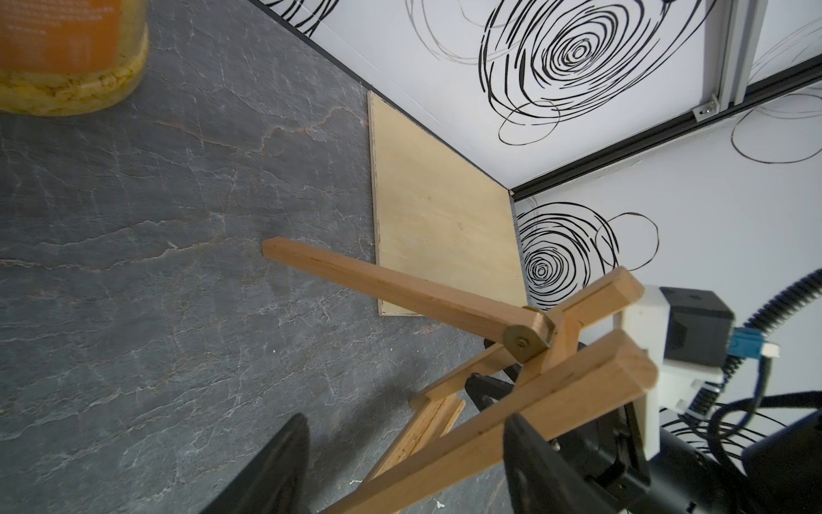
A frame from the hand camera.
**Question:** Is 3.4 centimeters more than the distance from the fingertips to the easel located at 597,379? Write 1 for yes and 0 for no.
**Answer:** 0

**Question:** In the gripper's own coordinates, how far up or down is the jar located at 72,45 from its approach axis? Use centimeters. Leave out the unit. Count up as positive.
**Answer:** 11.3

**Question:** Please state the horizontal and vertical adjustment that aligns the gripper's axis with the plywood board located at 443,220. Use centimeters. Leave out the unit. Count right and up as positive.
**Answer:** (5.9, -7.2)

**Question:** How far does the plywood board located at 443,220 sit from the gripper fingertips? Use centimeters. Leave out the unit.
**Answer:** 40.2

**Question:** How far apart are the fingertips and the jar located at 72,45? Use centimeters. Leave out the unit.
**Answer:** 23.2

